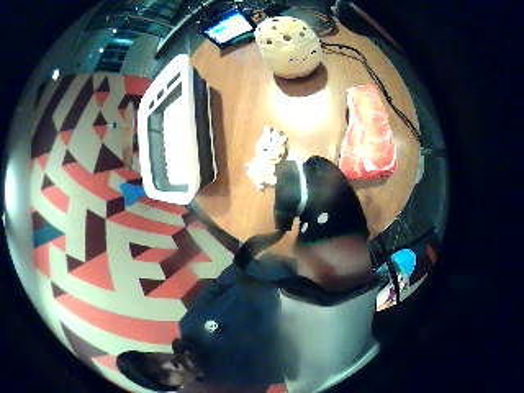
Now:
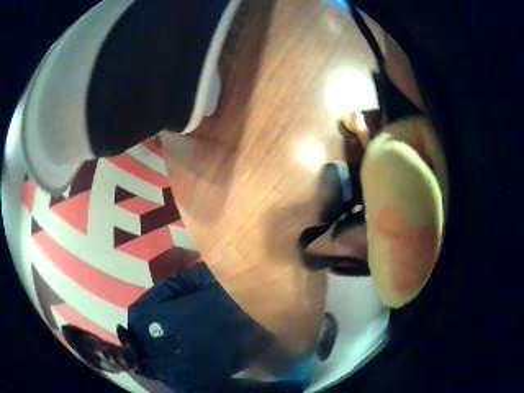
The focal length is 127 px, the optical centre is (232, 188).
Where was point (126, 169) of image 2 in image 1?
[134, 226]
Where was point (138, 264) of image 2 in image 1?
[171, 303]
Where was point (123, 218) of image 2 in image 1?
[145, 269]
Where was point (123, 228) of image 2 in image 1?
[148, 277]
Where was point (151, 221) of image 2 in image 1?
[171, 265]
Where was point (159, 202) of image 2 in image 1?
[173, 247]
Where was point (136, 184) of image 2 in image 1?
[147, 237]
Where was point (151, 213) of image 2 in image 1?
[169, 259]
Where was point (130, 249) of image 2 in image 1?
[159, 293]
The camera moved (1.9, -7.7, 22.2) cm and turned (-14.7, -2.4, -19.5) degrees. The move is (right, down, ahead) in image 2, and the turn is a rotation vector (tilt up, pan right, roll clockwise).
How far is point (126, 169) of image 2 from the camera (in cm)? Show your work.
In image 1: (134, 226)
Lens distortion: too large to triangulate
Estimated depth ≈ 144.5 cm
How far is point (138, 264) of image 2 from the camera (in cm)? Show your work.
In image 1: (171, 303)
Lens distortion: too large to triangulate
Estimated depth ≈ 80.1 cm
